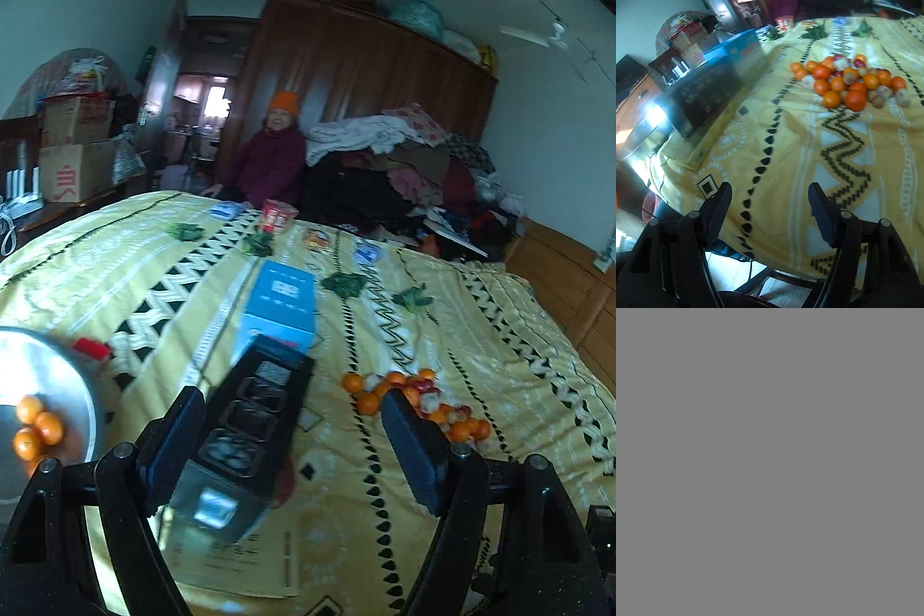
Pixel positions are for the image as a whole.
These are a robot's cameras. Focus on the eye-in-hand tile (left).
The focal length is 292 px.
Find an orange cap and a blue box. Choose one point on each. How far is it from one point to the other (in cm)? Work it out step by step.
Orange cap: pixel (284, 102), depth ~ 131.7 cm
Blue box: pixel (283, 303), depth ~ 35.5 cm
Offset across the image ~ 118.6 cm
Depth offset = 131.7 - 35.5 = 96.2 cm
Total distance = sqrt(offset across the image**2 + depth offset**2) = sqrt(118.6**2 + 96.2**2) = 152.7 cm
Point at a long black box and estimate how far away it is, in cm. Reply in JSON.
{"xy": [249, 427], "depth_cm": 20.3}
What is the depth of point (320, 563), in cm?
21.8
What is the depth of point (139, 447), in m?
0.071
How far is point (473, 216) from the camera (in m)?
1.408
